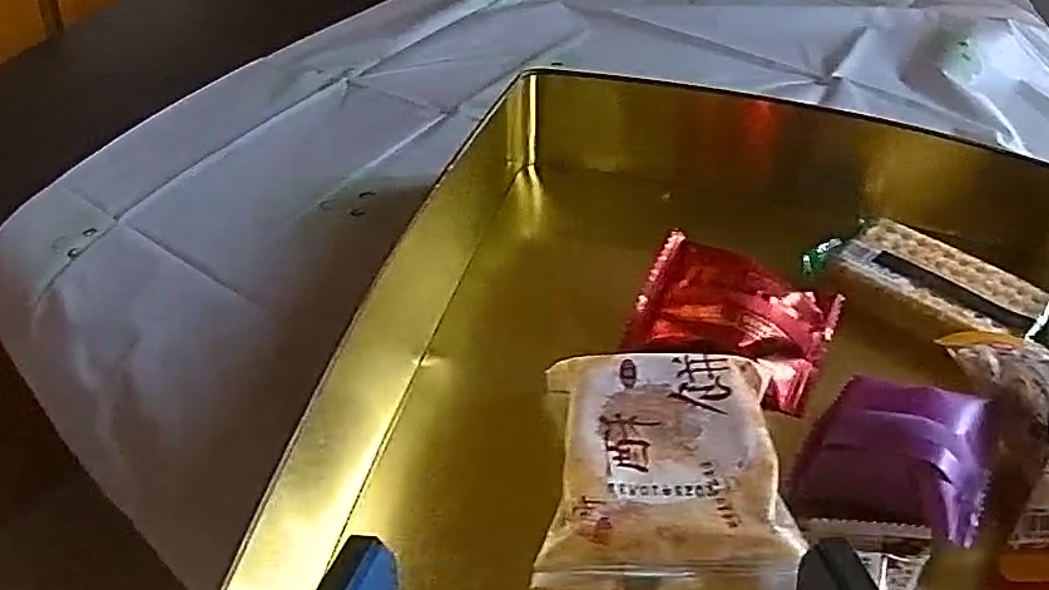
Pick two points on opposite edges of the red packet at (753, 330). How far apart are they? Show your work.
True size ≈ 7.0 cm
Endpoints: (643, 285), (821, 358)
Apparent size = sqrt((821 - 643)^2 + (358 - 285)^2) = 192 px
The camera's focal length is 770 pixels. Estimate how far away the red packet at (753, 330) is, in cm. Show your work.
Depth = focal length * true size / apparent size = 770 * 7.0 / 192 = 28.1 cm
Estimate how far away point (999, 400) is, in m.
0.223
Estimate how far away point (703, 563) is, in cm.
19.8
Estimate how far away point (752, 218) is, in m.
0.339
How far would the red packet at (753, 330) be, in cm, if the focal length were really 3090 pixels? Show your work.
Depth = focal length * true size / apparent size = 3090 * 7.0 / 192 = 112.7 cm
